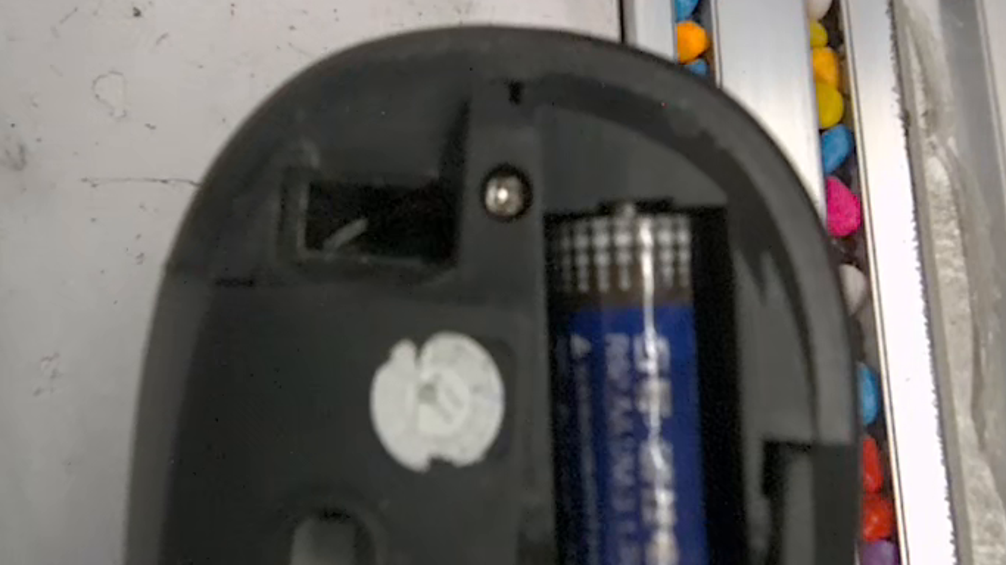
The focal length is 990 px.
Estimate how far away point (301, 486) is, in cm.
7.7
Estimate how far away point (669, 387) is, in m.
0.080
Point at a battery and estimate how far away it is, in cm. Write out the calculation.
Location: (622, 258)
Opposite edges: (558, 497), (706, 492)
Size in the image = √((706 − 558)² + (497 − 492)²) = 148 px
Physical size ≈ 1.2 cm
Distance = focal length × physical size / size in the image = 990 × 1.2 / 148 = 8.0 cm
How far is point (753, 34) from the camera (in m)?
0.224
